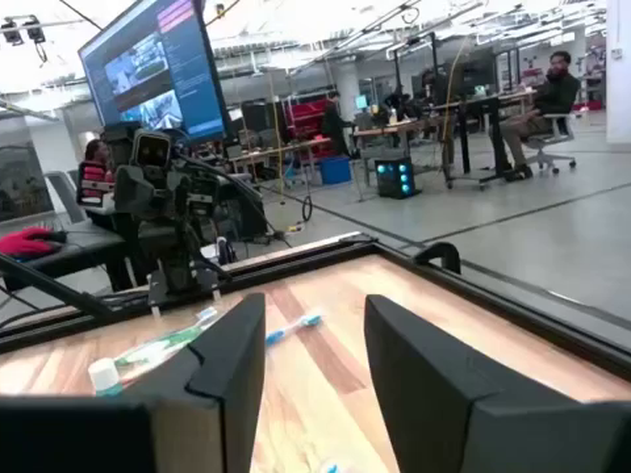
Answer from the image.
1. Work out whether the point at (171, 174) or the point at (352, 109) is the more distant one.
point at (352, 109)
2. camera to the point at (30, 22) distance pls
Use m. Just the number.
4.37
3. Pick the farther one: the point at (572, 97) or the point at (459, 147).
point at (459, 147)
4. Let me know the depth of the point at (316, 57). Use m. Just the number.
5.77
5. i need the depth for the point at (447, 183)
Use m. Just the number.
5.54
